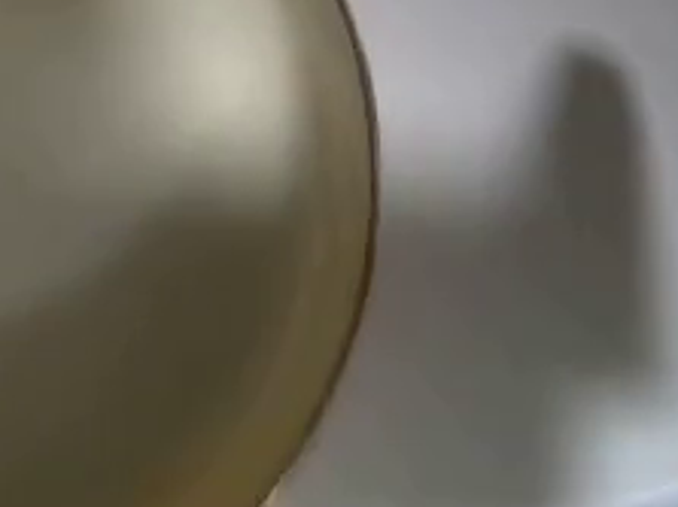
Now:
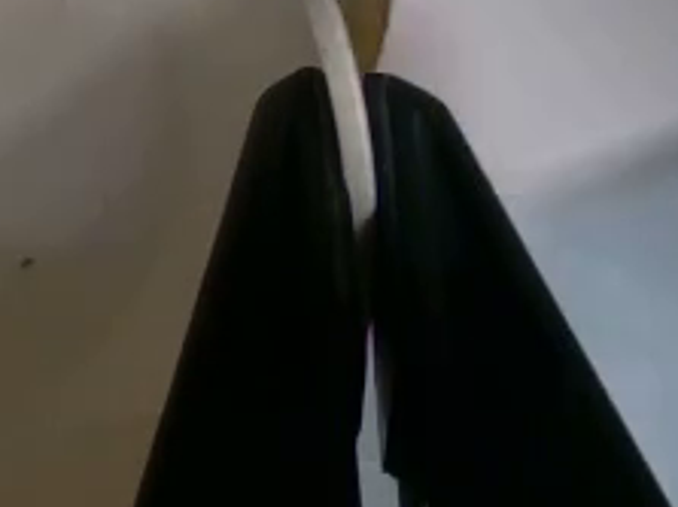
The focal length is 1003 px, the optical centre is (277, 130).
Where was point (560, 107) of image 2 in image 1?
[615, 432]
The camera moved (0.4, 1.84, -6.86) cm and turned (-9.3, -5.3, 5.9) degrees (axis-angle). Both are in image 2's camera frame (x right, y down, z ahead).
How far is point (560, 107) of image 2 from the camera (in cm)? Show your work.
In image 1: (615, 432)
Lens distortion: small
Corrected for the turn = (615, 432) rotated by (9.3, 5.3, -5.9) degrees = (730, 228)
Disparity in x = 730 − 560 = 170 px
Pixels from centre = 730 − 277 = 453 px
Depth = (focal length × move right − pixels from centre × move ahead) ÷ disparity = (1003 × 0.4 − 453 × (-6.86)) ÷ 170 = (401.2 − (-3107.58)) ÷ 170 = 3508.78 ÷ 170 = 20.6 cm
